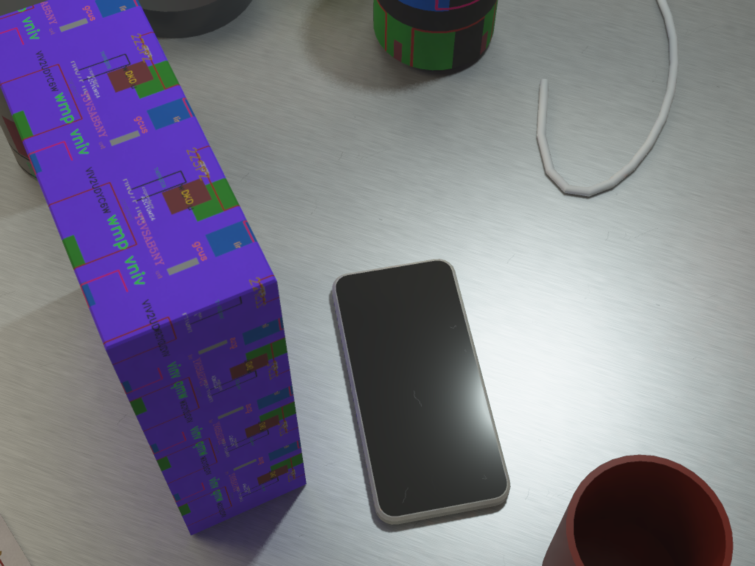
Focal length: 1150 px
Between the phone at pixel (419, 393) and the box at pixel (157, 251), the object deeper in the scene is the phone.
Depth-wise, of the spot at (490, 15) and the spot at (621, 491), the nearer is the spot at (621, 491).
Measured from the camera, the spot at (373, 365) is 59.5 cm away.
